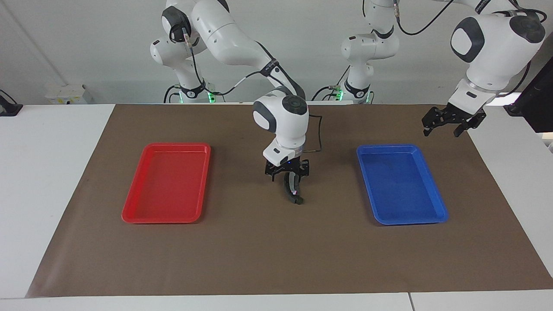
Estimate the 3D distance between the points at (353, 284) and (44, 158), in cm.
123.0
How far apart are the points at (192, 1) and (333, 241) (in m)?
0.875
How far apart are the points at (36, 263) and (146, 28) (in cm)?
130.7
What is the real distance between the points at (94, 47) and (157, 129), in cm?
94.9
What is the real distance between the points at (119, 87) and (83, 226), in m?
1.319
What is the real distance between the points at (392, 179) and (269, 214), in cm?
49.1
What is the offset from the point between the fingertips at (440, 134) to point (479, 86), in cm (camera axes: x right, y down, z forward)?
-2.8, -9.6, -19.2
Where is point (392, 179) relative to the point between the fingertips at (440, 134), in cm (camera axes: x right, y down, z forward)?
-5.0, 15.4, 21.6
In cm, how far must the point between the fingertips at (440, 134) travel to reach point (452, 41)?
27.3
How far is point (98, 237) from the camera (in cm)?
86.9
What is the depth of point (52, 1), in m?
1.414
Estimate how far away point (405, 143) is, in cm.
111.6
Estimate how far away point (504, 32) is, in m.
0.535
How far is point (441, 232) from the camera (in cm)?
90.6
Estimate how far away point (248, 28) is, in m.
1.594
